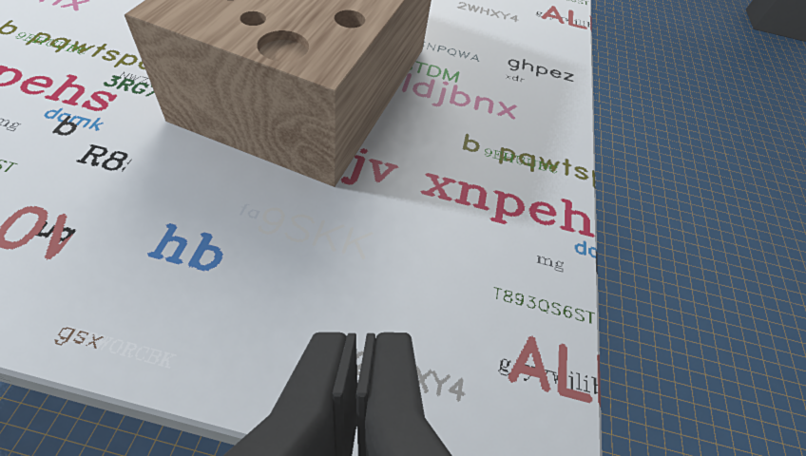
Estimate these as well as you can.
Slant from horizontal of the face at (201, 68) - 90°
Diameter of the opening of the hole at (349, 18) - 1.7 centimetres
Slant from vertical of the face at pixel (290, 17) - 90°
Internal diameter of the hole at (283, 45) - 2.6 centimetres
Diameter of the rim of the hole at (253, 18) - 1.3 centimetres
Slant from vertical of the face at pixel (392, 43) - 0°
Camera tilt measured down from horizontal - 55°
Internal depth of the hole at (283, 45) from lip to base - 0.5 centimetres
